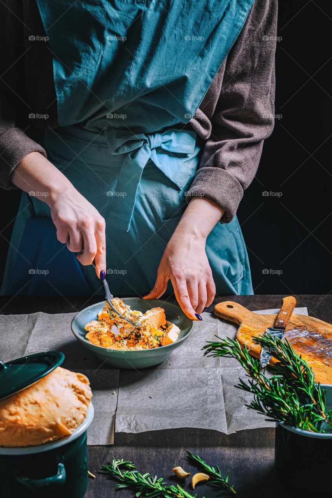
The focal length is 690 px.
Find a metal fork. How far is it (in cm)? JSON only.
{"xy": [111, 297], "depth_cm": 117.0}
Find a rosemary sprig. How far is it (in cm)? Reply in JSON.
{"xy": [214, 476], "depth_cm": 86.6}
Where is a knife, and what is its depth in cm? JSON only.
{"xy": [278, 327], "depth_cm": 116.2}
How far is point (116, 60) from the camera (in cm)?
123.0
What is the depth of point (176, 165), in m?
1.35
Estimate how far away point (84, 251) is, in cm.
114.9
